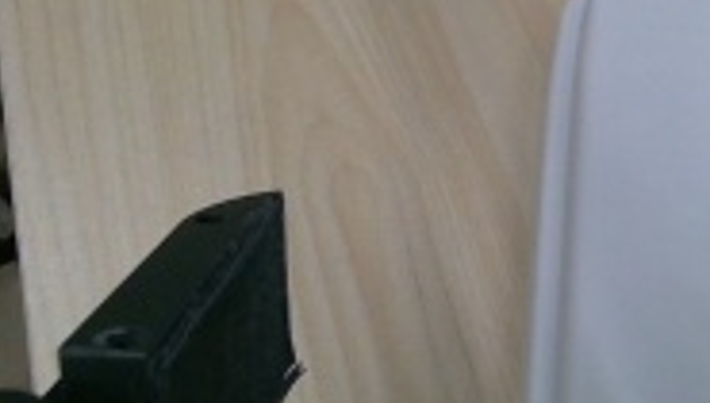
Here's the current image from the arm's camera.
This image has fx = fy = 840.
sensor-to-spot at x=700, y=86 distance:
163 mm
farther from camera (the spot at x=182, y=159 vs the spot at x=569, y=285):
The spot at x=182, y=159
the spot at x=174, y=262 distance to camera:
85 mm
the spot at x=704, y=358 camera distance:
138 mm
